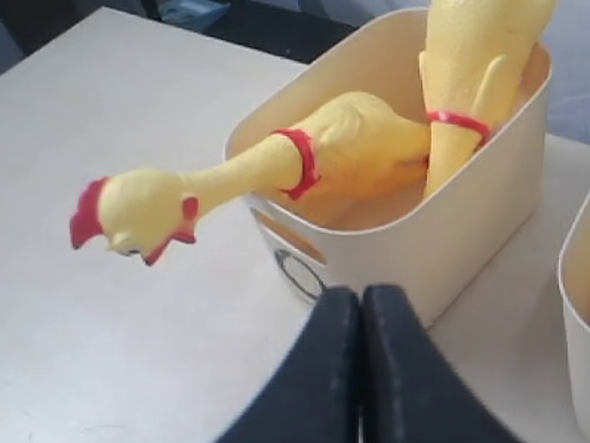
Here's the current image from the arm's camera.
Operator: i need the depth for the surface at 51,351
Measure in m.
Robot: 0.665 m, roughly.
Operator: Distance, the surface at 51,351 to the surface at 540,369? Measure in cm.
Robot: My estimate is 40.6 cm.
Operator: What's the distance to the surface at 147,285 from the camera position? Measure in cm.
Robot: Somewhere near 69.1 cm.
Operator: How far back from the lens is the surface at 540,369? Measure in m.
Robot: It's roughly 0.536 m from the lens.
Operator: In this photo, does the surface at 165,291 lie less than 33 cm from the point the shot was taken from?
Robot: no
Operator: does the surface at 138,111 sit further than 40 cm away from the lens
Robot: yes
